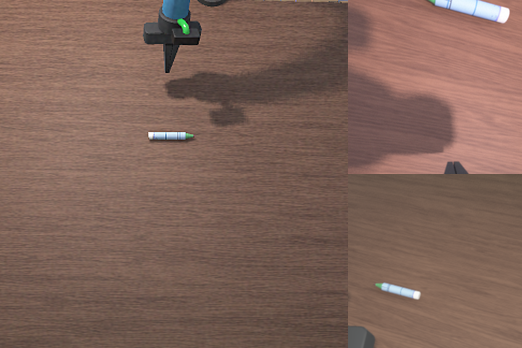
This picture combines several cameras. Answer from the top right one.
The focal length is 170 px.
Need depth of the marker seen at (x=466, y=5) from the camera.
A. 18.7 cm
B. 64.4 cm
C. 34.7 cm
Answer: A. 18.7 cm
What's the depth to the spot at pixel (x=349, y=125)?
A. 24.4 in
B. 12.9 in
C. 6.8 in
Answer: C. 6.8 in
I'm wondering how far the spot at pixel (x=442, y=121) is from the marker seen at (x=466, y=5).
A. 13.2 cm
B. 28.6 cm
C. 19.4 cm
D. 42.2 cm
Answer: A. 13.2 cm
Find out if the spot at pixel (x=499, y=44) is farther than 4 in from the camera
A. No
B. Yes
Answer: B. Yes
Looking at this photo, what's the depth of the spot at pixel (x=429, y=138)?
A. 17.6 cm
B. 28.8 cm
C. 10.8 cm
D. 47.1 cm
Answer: A. 17.6 cm
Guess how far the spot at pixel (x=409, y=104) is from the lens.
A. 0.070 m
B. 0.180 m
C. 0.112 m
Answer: B. 0.180 m
